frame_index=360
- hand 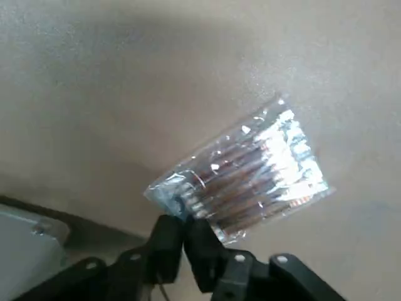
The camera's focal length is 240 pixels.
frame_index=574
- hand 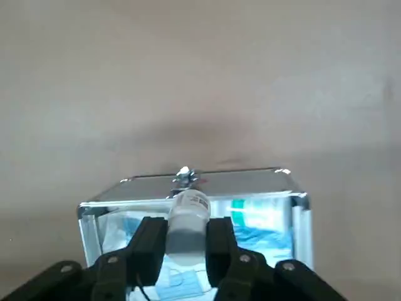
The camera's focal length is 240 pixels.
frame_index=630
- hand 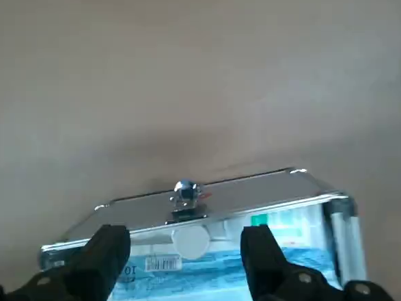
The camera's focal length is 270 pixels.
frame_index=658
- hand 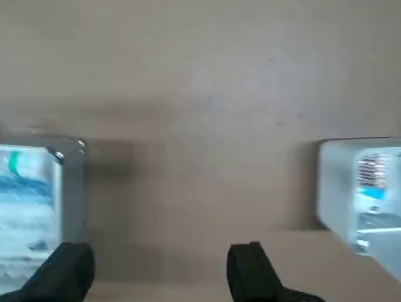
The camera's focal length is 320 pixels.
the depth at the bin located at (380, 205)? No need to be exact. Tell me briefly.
Roughly 0.55 m from the viewpoint.
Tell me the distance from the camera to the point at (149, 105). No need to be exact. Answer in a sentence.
The camera is 0.50 m from the point at (149, 105).
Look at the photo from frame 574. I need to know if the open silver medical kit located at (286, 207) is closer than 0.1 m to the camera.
no
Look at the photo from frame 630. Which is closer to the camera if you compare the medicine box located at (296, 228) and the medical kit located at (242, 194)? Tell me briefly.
Closer: the medicine box
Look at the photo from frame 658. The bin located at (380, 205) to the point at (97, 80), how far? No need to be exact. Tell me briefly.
approx 0.51 m
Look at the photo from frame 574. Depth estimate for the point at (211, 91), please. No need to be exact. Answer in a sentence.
Its depth is about 0.34 m.
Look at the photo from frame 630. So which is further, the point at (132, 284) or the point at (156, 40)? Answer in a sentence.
The point at (156, 40) lies farther out.
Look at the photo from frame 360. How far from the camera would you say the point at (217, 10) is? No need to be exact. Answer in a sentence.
It's 0.13 m away.
